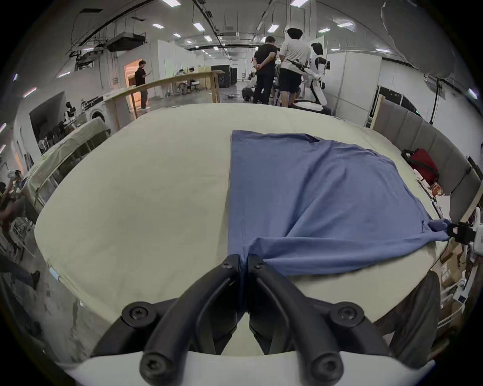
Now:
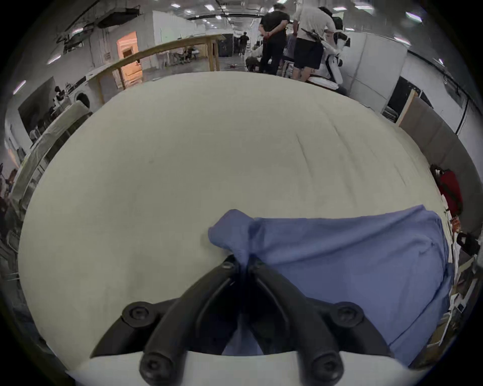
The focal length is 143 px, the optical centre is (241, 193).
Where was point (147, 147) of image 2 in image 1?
[195, 138]
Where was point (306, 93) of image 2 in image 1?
[283, 114]
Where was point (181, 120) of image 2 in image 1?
[210, 129]
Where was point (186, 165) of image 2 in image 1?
[219, 143]
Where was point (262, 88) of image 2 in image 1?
[254, 113]
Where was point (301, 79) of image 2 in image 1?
[287, 104]
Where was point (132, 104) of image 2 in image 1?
[167, 121]
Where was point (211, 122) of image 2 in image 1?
[227, 130]
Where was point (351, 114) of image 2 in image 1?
[316, 123]
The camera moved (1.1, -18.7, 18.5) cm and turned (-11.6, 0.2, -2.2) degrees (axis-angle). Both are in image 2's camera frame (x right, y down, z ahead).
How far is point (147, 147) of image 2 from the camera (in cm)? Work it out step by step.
Same point in image 1: (195, 138)
Lens distortion: too large to triangulate
Estimated depth ≈ 19.3 cm
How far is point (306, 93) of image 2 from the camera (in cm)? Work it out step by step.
Same point in image 1: (283, 114)
Lens distortion: too large to triangulate
Estimated depth ≈ 41.1 cm
